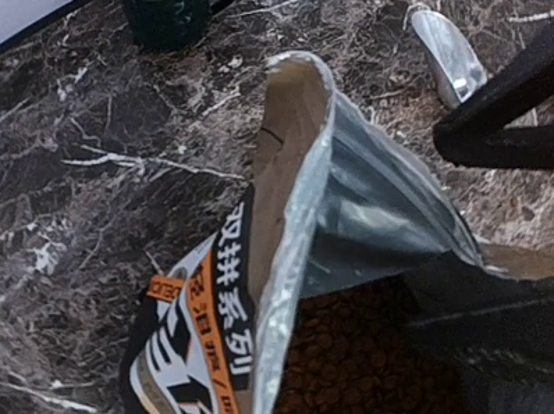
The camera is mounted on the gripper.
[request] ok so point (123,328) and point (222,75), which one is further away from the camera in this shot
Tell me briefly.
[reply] Comparing point (222,75) and point (123,328), the more distant object is point (222,75).
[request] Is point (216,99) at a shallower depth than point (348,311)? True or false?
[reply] False
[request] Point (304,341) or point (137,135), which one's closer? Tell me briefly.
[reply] From the camera's viewpoint, the closer of point (137,135) and point (304,341) is point (304,341).
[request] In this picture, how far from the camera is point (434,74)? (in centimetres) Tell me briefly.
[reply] The range from the camera to point (434,74) is 44 centimeters.
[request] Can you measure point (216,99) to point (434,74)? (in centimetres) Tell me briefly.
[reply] Point (434,74) lies at a distance from point (216,99) of about 21 centimeters.
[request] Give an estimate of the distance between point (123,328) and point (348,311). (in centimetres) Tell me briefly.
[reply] The 3D distance between point (123,328) and point (348,311) comes to 22 centimeters.
